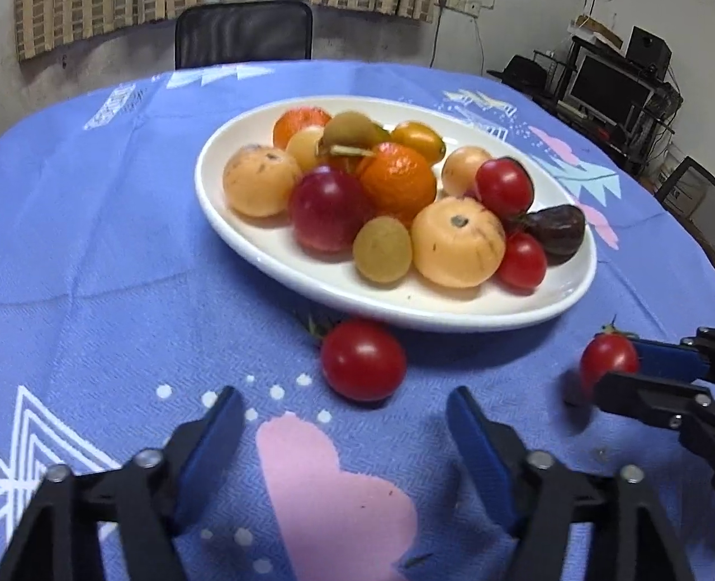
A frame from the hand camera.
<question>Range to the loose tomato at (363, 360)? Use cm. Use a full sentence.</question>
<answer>The picture puts the loose tomato at (363, 360) at a depth of 11.7 cm.</answer>
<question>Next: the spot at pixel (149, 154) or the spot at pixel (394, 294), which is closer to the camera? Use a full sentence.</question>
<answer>Comparing how far the spot at pixel (149, 154) and the spot at pixel (394, 294) are from the camera, the nearer is the spot at pixel (394, 294).</answer>
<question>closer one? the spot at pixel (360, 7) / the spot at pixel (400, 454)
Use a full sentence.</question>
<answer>When the spot at pixel (360, 7) and the spot at pixel (400, 454) are compared by distance to the camera, the closer is the spot at pixel (400, 454).</answer>
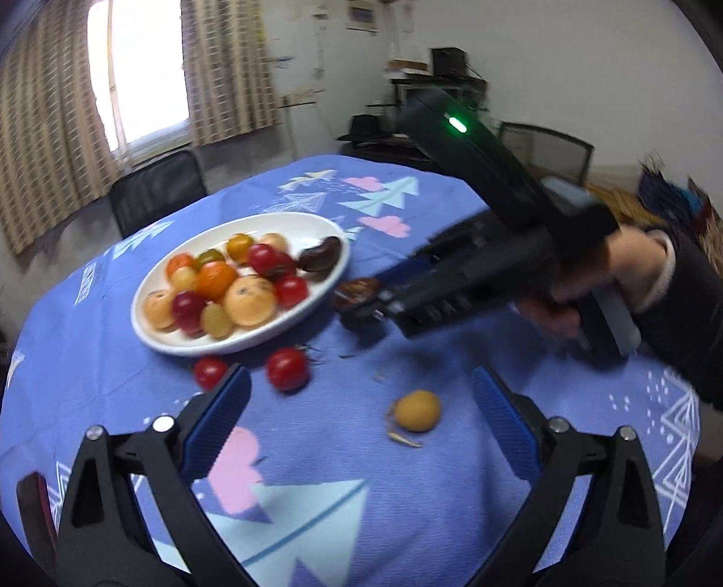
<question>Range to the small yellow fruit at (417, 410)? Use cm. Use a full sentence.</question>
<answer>The picture puts the small yellow fruit at (417, 410) at a depth of 15.2 cm.</answer>
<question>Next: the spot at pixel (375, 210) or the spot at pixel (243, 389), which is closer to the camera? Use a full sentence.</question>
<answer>Comparing how far the spot at pixel (375, 210) and the spot at pixel (243, 389) are from the camera, the nearer is the spot at pixel (243, 389).</answer>
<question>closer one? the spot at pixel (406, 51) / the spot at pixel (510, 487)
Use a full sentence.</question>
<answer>When the spot at pixel (406, 51) and the spot at pixel (510, 487) are compared by distance to the camera, the closer is the spot at pixel (510, 487).</answer>
